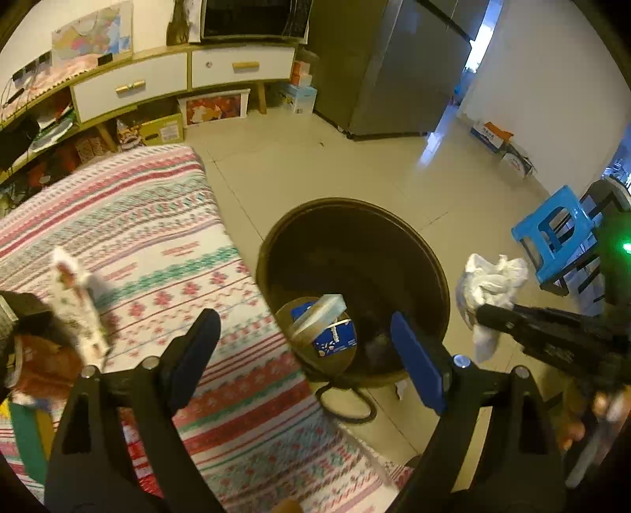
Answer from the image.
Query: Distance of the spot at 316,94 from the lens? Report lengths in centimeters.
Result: 109.7 centimeters, roughly.
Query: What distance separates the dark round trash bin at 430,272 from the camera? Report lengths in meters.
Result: About 0.320 meters from the camera.
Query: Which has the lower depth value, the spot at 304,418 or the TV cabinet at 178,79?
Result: The spot at 304,418 is in front.
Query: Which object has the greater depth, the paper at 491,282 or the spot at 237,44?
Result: The spot at 237,44 is deeper.
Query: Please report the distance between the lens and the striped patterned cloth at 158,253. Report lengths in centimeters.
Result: Estimated at 21.3 centimeters.
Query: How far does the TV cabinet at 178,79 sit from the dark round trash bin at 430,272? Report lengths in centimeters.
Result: approx 102.7 centimeters
